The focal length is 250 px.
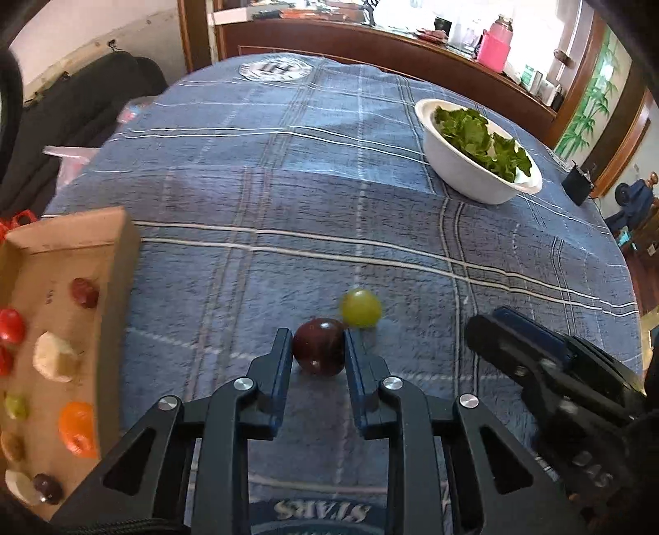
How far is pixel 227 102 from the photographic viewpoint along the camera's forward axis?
27.5cm

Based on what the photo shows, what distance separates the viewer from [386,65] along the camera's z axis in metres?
0.51

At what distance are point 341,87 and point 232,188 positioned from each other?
278mm

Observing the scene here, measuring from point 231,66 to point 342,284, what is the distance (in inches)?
18.39

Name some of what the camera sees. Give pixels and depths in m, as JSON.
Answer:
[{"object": "cardboard box", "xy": [120, 263], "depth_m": 0.128}, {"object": "green grape", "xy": [361, 308], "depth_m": 0.135}, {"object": "dark red round fruit", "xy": [319, 348], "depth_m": 0.115}]

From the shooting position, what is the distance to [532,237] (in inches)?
7.30

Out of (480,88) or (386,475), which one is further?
(480,88)

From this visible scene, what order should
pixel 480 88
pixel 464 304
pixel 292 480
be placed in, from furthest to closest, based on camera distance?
pixel 480 88, pixel 464 304, pixel 292 480

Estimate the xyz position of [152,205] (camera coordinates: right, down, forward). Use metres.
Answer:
(-0.139, -0.054, 0.176)

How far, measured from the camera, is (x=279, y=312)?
0.483ft

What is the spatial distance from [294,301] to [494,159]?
200 millimetres

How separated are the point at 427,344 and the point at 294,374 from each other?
0.269 ft

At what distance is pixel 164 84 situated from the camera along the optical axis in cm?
75.7

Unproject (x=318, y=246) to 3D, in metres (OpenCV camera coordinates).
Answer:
(0.001, -0.016, 0.172)

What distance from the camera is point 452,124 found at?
19.1cm

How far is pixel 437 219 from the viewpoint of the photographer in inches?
7.47

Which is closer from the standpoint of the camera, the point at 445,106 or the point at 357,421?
the point at 357,421

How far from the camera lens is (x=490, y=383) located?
0.421 ft
